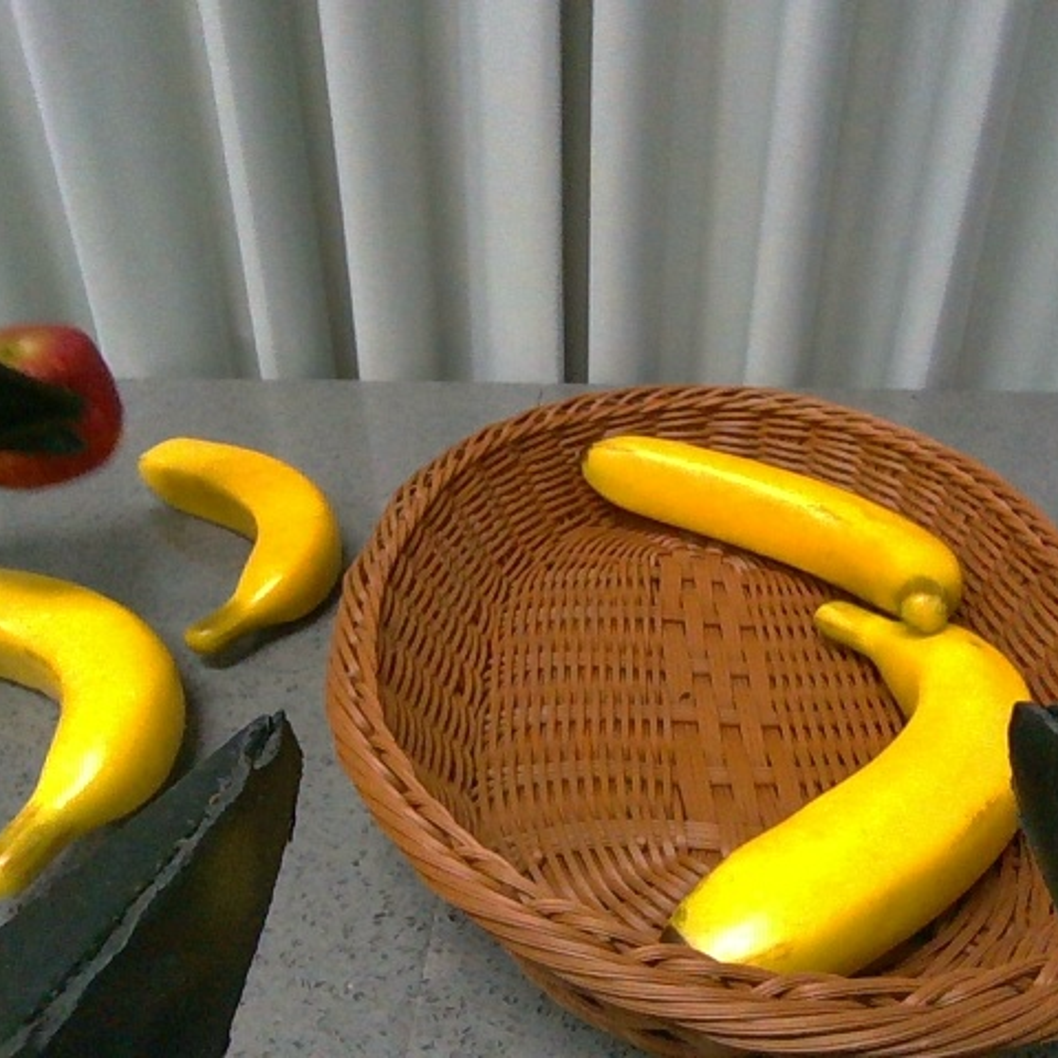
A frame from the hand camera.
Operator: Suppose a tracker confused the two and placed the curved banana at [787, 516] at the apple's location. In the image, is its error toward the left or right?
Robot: Left
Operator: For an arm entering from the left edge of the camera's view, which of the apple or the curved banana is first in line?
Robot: The apple
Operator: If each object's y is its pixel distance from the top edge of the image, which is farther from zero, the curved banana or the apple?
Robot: The curved banana
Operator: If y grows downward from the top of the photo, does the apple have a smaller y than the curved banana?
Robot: Yes
